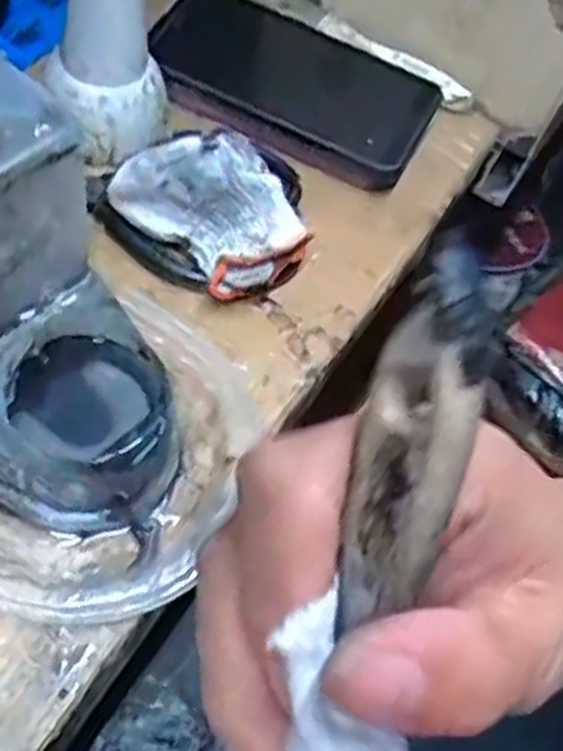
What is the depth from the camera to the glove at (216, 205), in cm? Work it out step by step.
Opposite edges: (162, 142), (244, 299)
Real size parallel to the image plane ≈ 8.3 cm
Apparent size = sqrt((244 - 162)^2 + (299 - 142)^2) = 177 px
Focal length ≈ 860 px
Distance = focal length * real size / apparent size = 860 * 8.3 / 177 = 40.3 cm
